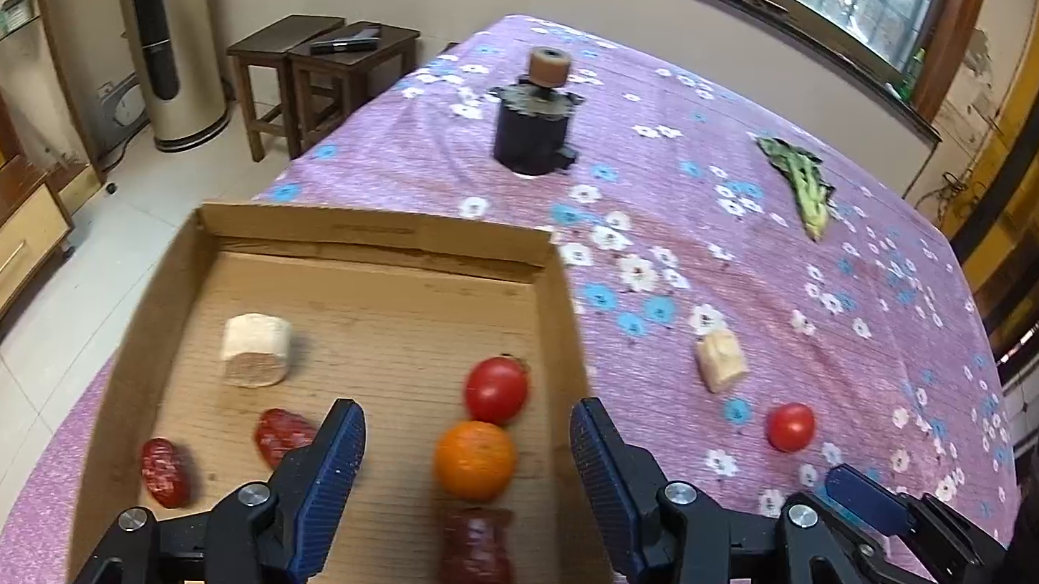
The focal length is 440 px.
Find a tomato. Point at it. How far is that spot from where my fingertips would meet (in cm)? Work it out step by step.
Where the fingertips would meet: at (466, 409), depth ≈ 13.1 cm
Tomato: at (497, 390), depth ≈ 18.6 cm
Forward = object depth - fingertip depth = 18.6 - 13.1 = 5.5 cm
Right of the fingertips ≈ 1.3 cm
Down from the fingertips ≈ 0.7 cm
Straight-line distance = √(forward² + right² + down²) = √(5.5² + 1.3² + 0.7²) = 5.7 cm
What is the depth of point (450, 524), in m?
0.157
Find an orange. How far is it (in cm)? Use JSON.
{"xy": [474, 461], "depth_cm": 16.4}
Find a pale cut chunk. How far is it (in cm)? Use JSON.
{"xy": [255, 351], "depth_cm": 17.1}
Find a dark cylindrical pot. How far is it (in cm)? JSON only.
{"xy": [533, 129], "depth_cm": 30.2}
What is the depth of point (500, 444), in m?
0.170
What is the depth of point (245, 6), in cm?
133.9
